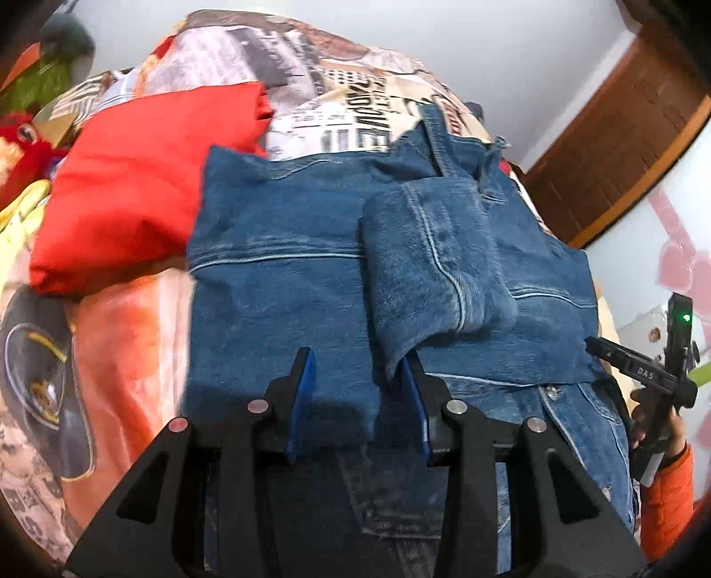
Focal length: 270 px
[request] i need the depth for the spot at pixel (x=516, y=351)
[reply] 15.6 centimeters
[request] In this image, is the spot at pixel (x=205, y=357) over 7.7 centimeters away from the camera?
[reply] yep
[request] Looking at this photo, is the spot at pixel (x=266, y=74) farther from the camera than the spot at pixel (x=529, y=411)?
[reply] yep
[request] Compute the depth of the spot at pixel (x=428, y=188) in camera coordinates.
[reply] 16.7 centimeters
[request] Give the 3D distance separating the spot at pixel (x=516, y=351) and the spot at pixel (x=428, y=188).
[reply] 12.3 centimeters
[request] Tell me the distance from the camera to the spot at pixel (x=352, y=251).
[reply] 17.0 centimeters
